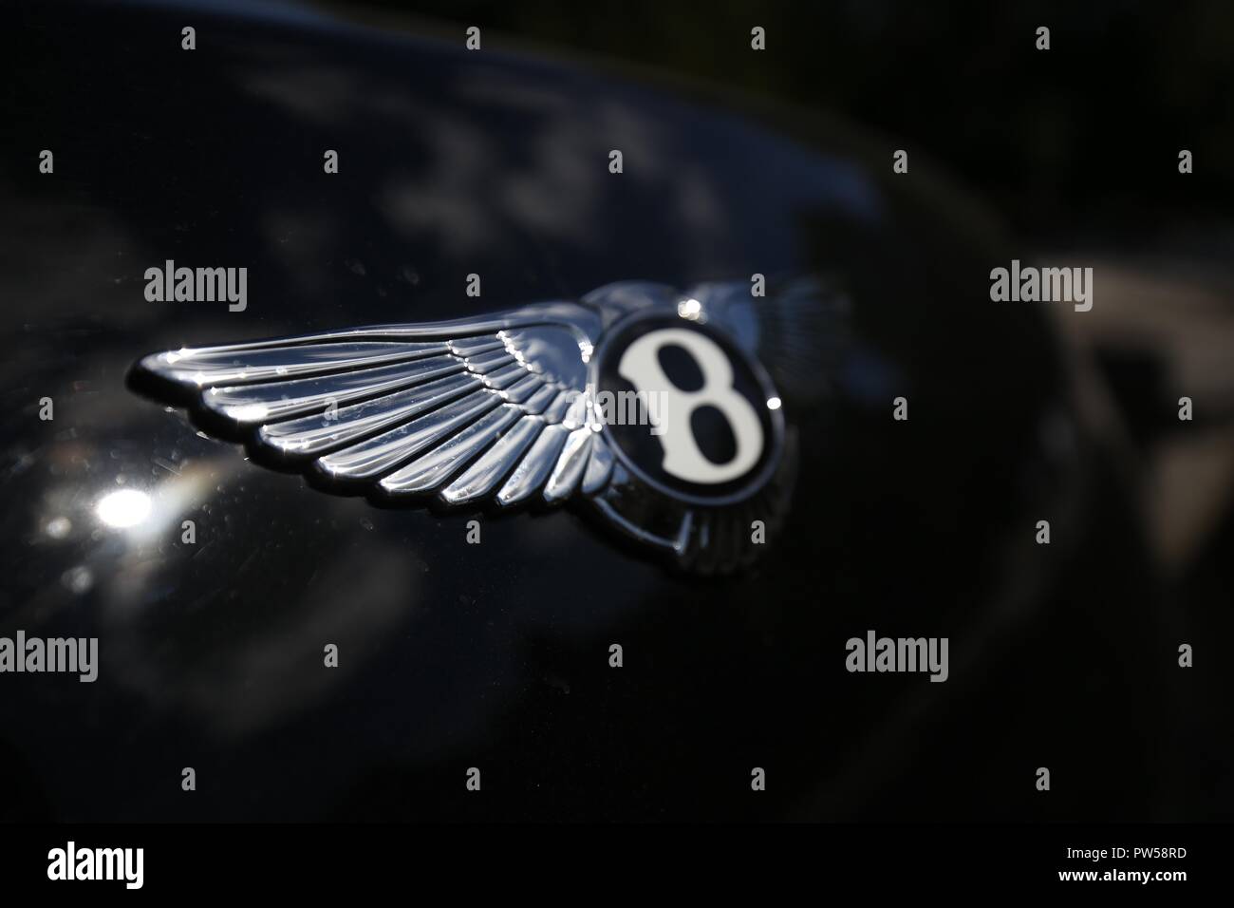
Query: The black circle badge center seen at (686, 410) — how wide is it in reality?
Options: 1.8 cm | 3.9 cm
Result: 3.9 cm
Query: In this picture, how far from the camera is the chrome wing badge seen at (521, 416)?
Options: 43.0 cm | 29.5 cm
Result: 29.5 cm
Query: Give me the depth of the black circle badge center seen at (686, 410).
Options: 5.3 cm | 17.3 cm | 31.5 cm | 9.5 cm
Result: 31.5 cm
